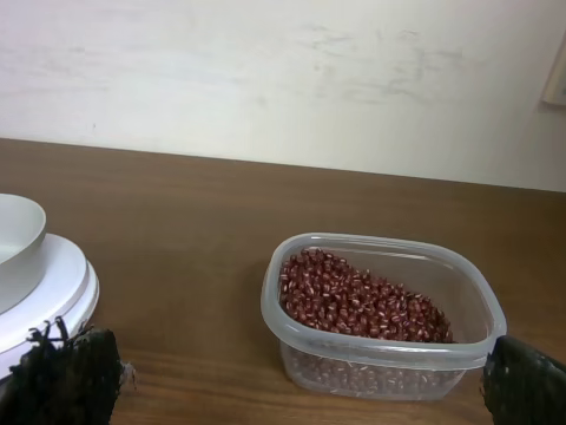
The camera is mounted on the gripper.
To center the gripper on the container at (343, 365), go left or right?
Right
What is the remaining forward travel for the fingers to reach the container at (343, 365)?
10.9 cm
